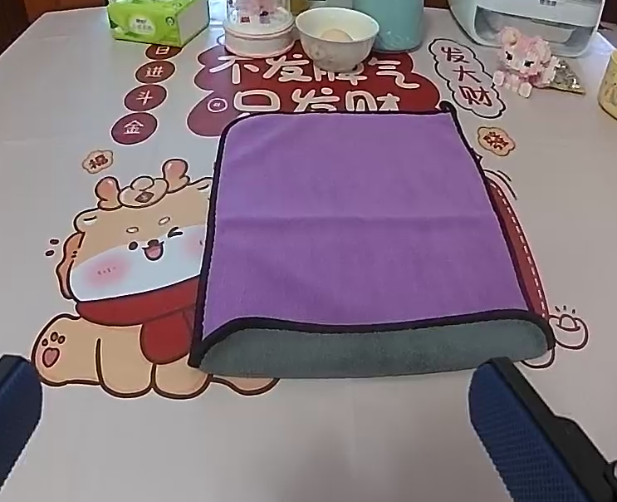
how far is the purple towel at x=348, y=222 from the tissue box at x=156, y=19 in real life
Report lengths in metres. 0.45
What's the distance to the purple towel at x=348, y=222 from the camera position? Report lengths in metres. 0.48
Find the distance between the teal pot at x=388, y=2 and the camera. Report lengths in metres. 0.65
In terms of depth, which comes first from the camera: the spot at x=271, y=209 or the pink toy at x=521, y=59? spot at x=271, y=209
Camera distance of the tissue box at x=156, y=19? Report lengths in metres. 0.67
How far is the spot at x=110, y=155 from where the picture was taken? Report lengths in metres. 0.53
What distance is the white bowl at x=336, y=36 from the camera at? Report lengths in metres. 0.65
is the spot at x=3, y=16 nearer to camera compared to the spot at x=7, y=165 No
